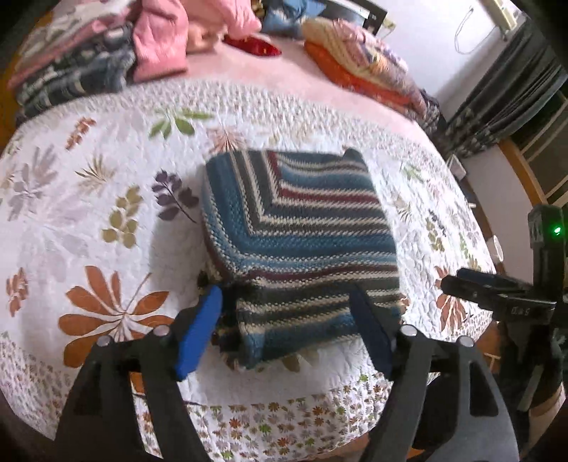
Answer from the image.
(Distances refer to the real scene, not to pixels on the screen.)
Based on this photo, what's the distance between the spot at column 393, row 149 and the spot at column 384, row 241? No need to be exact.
43cm
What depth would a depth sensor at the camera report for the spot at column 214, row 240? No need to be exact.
18cm
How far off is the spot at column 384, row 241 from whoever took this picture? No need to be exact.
26cm
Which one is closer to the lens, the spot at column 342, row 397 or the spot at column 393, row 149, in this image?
The spot at column 342, row 397
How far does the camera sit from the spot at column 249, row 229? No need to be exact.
21cm
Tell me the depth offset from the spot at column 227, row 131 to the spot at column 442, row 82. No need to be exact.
120cm
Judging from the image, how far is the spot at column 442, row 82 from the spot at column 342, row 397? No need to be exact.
298cm
